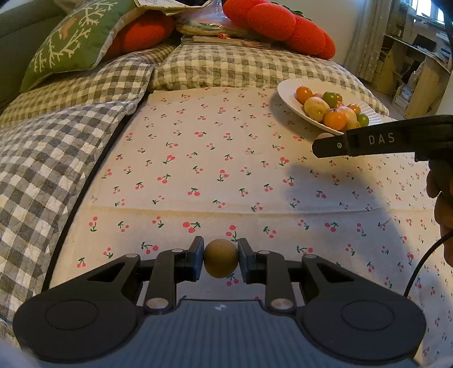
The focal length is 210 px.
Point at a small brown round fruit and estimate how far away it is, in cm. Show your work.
Pixel: (221, 258)
Edges: (220, 238), (220, 278)
Size in the image = 278 - 238 = 40 px
Physical size ≈ 2.6 cm
Depth = focal length × physical size / size in the image = 210 × 2.6 / 40 = 13.7 cm
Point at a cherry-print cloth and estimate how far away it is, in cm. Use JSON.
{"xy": [215, 158], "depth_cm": 27.1}
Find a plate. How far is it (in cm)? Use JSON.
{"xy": [286, 93], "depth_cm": 33.2}
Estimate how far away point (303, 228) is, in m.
0.21
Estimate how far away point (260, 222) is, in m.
0.21
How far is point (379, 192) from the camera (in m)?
0.24
